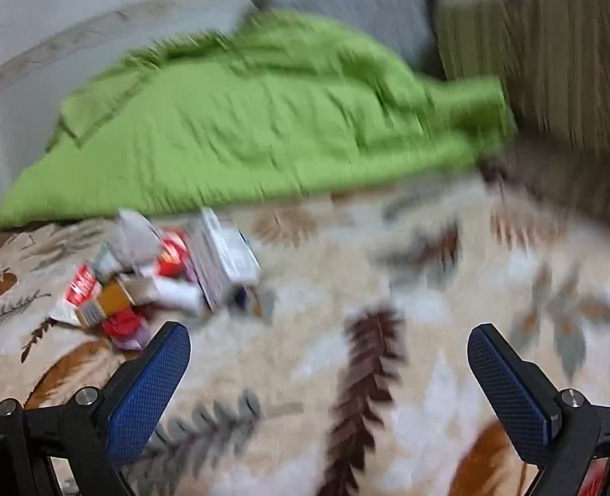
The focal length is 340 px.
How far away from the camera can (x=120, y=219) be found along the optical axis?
33.4cm

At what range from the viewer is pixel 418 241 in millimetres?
411

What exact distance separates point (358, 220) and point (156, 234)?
284 millimetres

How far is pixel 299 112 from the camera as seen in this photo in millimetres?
674

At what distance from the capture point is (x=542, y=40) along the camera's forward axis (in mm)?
416

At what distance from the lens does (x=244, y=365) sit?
0.26m

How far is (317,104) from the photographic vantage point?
0.68 metres

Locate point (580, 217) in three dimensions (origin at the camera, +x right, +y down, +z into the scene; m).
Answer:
(0.424, -0.041, 0.386)

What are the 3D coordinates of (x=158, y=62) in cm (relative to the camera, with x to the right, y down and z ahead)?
(-37.6, -45.0, 68.2)

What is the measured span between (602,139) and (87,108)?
41.96 inches

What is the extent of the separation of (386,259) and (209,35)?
77.7 cm

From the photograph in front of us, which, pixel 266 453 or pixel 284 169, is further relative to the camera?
pixel 284 169

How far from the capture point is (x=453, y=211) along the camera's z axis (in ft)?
1.52

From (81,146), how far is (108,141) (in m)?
0.08

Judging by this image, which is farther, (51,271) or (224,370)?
(51,271)

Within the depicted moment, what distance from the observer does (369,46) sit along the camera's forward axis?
0.67m

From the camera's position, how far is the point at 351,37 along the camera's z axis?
0.69m

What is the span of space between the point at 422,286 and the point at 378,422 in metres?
0.16

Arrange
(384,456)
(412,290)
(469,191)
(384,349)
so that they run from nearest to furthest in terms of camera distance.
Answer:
(384,456) < (384,349) < (412,290) < (469,191)

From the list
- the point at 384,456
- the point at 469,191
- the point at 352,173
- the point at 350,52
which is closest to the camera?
the point at 384,456

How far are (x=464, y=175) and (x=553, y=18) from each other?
1.229 feet

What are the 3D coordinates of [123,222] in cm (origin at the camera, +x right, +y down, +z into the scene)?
(-20.1, -2.6, 33.1)
